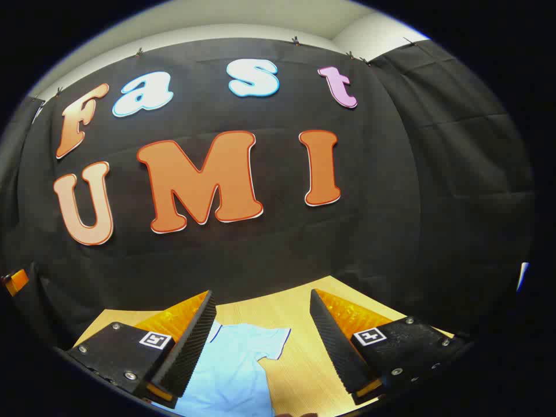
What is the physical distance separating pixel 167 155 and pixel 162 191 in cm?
12.0

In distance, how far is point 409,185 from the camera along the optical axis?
1.878 feet

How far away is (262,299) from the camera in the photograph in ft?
2.04

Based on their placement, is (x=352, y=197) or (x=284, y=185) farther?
(x=352, y=197)

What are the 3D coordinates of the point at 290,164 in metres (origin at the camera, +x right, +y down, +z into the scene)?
(0.042, -0.161, 0.586)

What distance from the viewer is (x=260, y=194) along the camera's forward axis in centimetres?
56.6

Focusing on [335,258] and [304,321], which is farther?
[335,258]

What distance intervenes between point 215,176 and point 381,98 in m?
0.81

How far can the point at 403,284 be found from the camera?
1.846ft

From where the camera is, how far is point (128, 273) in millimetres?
453

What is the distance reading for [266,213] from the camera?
584 millimetres

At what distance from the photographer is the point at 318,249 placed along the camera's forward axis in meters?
0.68

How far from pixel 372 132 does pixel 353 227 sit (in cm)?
47.4

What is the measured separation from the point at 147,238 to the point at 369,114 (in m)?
1.03

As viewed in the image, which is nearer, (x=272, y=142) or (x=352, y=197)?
(x=272, y=142)

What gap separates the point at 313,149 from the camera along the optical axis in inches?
23.88

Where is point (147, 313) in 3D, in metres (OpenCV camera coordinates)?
(-0.513, 0.488, 0.495)

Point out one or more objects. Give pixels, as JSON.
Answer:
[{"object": "shirt", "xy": [233, 370]}]
